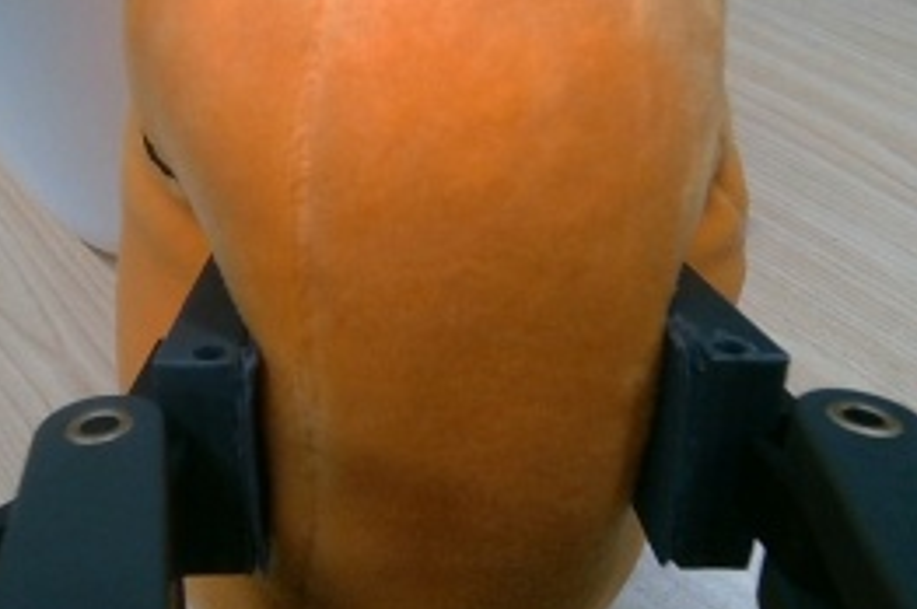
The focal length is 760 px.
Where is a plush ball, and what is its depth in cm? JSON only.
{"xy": [428, 218], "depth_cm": 6.6}
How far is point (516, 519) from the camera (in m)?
0.076
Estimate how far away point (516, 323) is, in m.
0.070
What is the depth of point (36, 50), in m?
0.150
